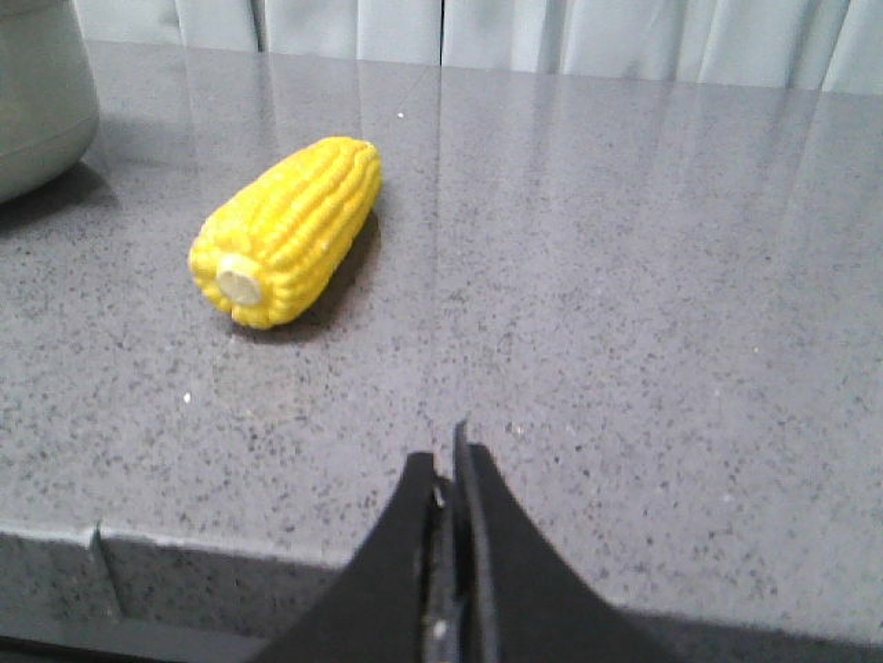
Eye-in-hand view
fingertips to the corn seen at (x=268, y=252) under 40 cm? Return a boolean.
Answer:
true
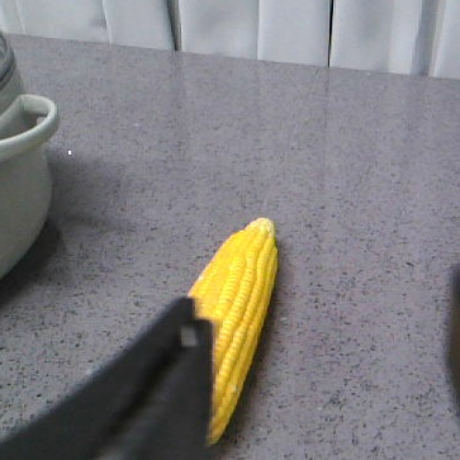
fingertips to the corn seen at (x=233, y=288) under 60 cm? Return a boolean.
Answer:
true
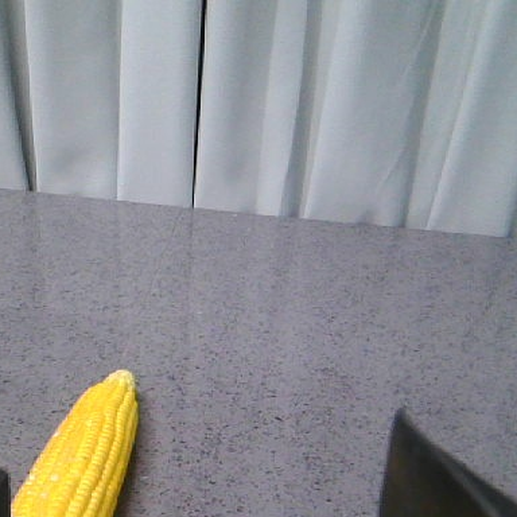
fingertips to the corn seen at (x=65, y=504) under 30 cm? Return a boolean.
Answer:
true
